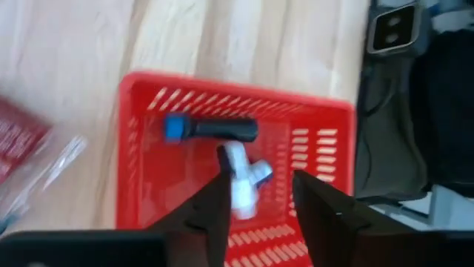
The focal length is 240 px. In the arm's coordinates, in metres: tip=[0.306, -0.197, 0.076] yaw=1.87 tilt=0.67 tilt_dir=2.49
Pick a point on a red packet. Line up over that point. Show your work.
Red packet: pixel (24, 128)
Where the gripper would land: (196, 164)
Error right in the image ≈ -0.094 m
Error up in the image ≈ 0.023 m
Image right, in the arm's axes = (cos(yaw), sin(yaw)) = (cos(1.87), sin(1.87)) = (-0.295, 0.956)
Image up, in the arm's axes = (-sin(yaw), cos(yaw)) = (-0.956, -0.295)
Move = error right * image right + error up * image up = -0.094 * (-0.295, 0.956) + 0.023 * (-0.956, -0.295) = (0.006, -0.097) m
Goal = tip + move = (0.306, -0.197) + (0.006, -0.097) = (0.312, -0.294) m
Distance to move = sqrt(0.006^2 + (-0.097)^2) = 0.097 m
Lined up before moving (within 0.02 m)? 0.097 >= 0.02, so no
